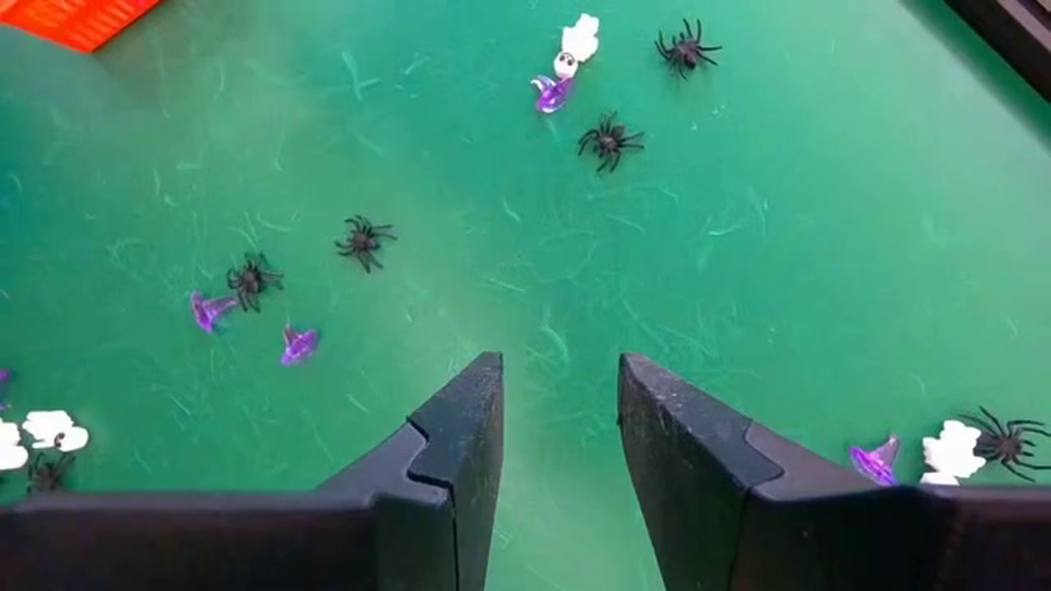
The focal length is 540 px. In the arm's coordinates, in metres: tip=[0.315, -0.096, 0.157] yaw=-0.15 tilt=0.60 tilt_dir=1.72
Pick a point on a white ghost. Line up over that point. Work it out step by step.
White ghost: pixel (582, 33)
Where the gripper would land: (608, 396)
Error right in the image ≈ -0.007 m
Error up in the image ≈ 0.192 m
Image right, in the arm's axes = (cos(yaw), sin(yaw)) = (cos(-0.15), sin(-0.15)) = (0.989, -0.149)
Image up, in the arm's axes = (-sin(yaw), cos(yaw)) = (0.149, 0.989)
Move = error right * image right + error up * image up = -0.007 * (0.989, -0.149) + 0.192 * (0.149, 0.989) = (0.022, 0.191) m
Goal = tip + move = (0.315, -0.096) + (0.022, 0.191) = (0.337, 0.095) m
Distance to move = sqrt(0.022^2 + 0.191^2) = 0.192 m
Lined up before the move (within 0.02 m)? 0.192 >= 0.02, so no
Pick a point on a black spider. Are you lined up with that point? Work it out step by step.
Black spider: pixel (608, 137)
Where the gripper would land: (608, 396)
Error right in the image ≈ 0.005 m
Error up in the image ≈ 0.134 m
Image right, in the arm's axes = (cos(yaw), sin(yaw)) = (cos(-0.15), sin(-0.15)) = (0.989, -0.149)
Image up, in the arm's axes = (-sin(yaw), cos(yaw)) = (0.149, 0.989)
Move = error right * image right + error up * image up = 0.005 * (0.989, -0.149) + 0.134 * (0.149, 0.989) = (0.025, 0.132) m
Goal = tip + move = (0.315, -0.096) + (0.025, 0.132) = (0.340, 0.036) m
Distance to move = sqrt(0.025^2 + 0.132^2) = 0.134 m
Lined up (within 0.02 m)? 0.134 >= 0.02, so no
